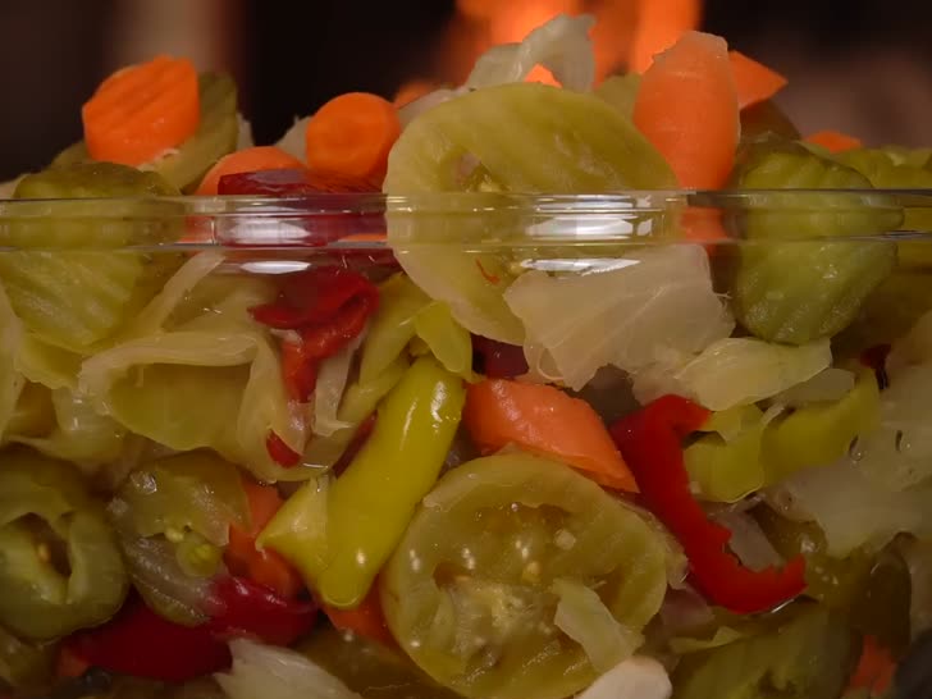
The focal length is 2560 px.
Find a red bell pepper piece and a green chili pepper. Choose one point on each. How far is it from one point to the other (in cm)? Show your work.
Red bell pepper piece: at (688, 515), depth ≈ 45.7 cm
Green chili pepper: at (370, 489), depth ≈ 45.0 cm
Gap in the image plane ≈ 5.7 cm
Depth gap = 45.7 − 45.0 = 0.7 cm
Total distance = √(gap in the image plane² + depth gap²) = √(5.7² + 0.7²) = 5.7 cm
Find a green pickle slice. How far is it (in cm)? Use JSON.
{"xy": [505, 163], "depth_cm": 45.8}
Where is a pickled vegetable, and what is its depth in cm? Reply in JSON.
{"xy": [512, 572], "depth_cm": 45.7}
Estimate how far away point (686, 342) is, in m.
0.45
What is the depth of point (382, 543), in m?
0.45
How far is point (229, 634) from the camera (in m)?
0.47
